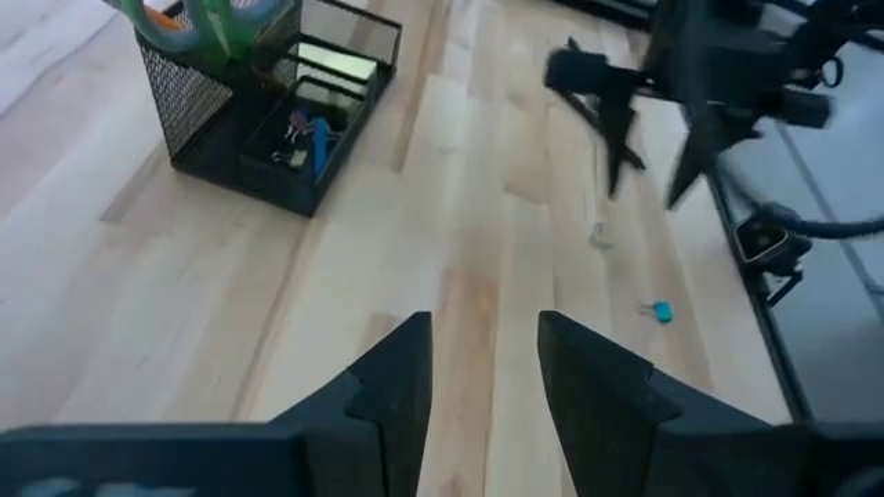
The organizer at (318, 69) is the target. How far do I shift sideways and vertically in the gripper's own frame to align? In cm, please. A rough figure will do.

Move 12 cm to the left and 7 cm up.

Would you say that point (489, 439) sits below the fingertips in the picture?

Yes.

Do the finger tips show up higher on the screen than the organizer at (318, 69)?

No.

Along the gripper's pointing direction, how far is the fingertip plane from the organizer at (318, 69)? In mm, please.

328 mm along the approach axis.

